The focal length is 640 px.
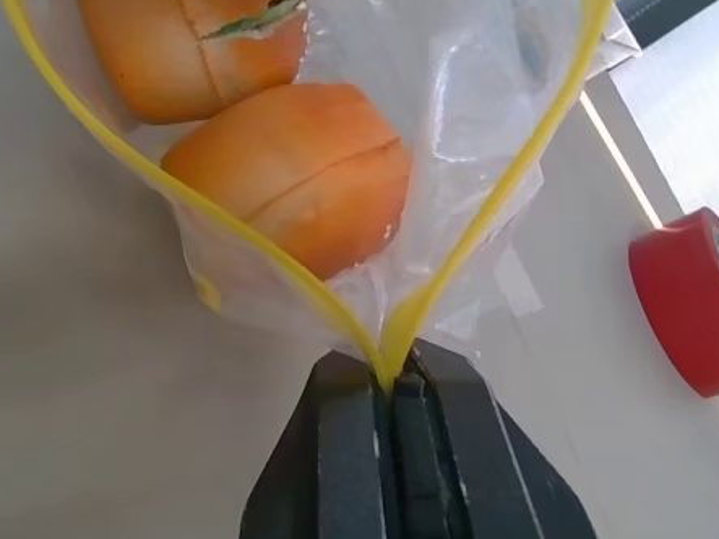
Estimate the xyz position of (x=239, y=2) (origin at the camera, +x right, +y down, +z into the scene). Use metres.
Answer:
(-0.025, -0.056, 0.134)

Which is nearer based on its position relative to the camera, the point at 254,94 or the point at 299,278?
the point at 299,278

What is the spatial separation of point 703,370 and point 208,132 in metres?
0.358

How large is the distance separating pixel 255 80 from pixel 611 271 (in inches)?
11.45

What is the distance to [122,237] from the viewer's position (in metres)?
0.125

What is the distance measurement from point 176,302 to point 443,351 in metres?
0.066

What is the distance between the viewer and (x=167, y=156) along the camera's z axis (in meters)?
0.126

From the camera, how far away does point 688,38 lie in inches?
30.41

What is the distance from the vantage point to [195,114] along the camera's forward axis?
0.460 ft

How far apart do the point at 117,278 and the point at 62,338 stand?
1.8cm

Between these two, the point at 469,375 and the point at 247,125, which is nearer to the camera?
the point at 469,375

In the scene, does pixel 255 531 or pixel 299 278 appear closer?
pixel 255 531

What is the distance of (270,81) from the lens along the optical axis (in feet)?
0.466

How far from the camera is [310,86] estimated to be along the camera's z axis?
13.6 cm

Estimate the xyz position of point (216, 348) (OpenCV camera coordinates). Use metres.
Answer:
(-0.029, 0.016, 0.129)

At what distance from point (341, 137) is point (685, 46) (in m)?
0.787

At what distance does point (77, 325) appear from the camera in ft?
0.356

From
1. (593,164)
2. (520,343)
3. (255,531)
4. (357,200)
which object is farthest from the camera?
(593,164)

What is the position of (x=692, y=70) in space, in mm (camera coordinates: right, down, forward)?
(384, -230, 771)

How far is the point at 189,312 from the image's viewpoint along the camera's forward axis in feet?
0.422

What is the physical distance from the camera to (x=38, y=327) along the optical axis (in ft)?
0.337

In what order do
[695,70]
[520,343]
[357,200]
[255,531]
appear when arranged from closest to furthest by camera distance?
[255,531] → [357,200] → [520,343] → [695,70]

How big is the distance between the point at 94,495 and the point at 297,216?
58mm
